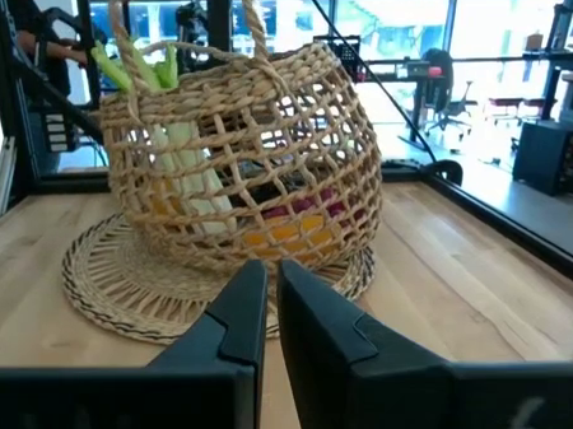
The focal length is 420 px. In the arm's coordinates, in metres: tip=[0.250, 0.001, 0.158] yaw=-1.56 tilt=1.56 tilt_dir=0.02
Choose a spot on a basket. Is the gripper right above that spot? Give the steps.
Basket: pixel (269, 113)
Spot straight below the gripper: below the image
Offset right in the image ≈ 0.009 m
Offset up in the image ≈ 0.233 m
Image right, in the arm's axes = (cos(yaw), sin(yaw)) = (cos(-1.56), sin(-1.56)) = (0.011, -1.000)
Image up, in the arm's axes = (-sin(yaw), cos(yaw)) = (1.000, 0.011)
Move = offset right × image right + offset up × image up = 0.009 × (0.011, -1.000) + 0.233 × (1.000, 0.011) = (0.233, -0.006) m
Target = tip + move = (0.250, 0.001) + (0.233, -0.006) = (0.483, -0.005) m
Distance to move = √(0.233² + (-0.006)²) = 0.233 m
Lined up (within 0.02 m)? 0.233 ≥ 0.02, so no
